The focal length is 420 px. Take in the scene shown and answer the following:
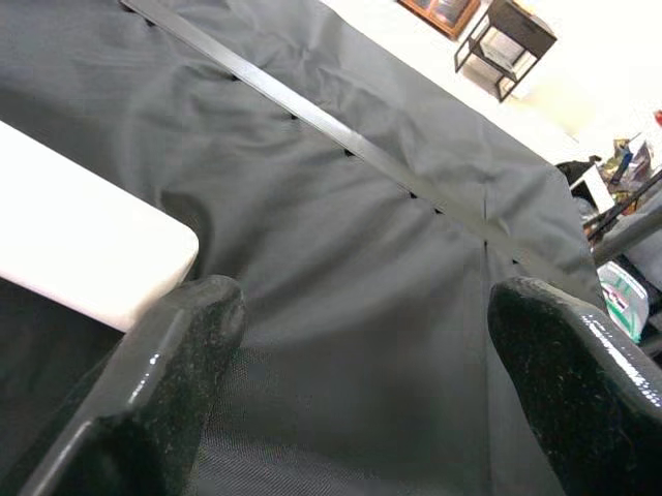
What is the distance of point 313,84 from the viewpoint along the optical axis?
288 millimetres

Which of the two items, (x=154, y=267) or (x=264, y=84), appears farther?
(x=264, y=84)

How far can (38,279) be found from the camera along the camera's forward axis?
0.09 m

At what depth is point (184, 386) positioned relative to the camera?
0.222 ft

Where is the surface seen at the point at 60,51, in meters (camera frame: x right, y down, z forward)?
(-0.123, -0.087, 0.189)

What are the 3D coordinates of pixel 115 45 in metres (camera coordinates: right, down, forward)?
(-0.110, -0.100, 0.211)

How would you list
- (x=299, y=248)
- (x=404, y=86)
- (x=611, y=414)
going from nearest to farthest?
1. (x=611, y=414)
2. (x=299, y=248)
3. (x=404, y=86)

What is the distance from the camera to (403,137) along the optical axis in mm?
304

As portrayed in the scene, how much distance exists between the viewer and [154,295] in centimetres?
10.0

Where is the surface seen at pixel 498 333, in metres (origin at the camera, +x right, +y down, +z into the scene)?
(0.037, 0.020, 0.096)

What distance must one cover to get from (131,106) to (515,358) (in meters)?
0.18

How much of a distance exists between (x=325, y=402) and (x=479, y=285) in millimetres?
127

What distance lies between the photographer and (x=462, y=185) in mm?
304

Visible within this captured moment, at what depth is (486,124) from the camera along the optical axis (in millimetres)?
386

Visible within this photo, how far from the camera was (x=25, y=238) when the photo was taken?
9.2 centimetres

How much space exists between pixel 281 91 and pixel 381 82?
10.9 centimetres

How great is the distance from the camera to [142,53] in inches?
8.58

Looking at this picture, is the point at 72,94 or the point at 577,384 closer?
the point at 577,384

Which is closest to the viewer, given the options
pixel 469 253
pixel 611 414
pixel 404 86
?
pixel 611 414

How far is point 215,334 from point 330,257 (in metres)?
0.10

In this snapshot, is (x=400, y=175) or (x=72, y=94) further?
(x=400, y=175)

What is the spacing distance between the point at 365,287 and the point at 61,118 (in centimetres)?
13.9

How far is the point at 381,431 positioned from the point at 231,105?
175 millimetres
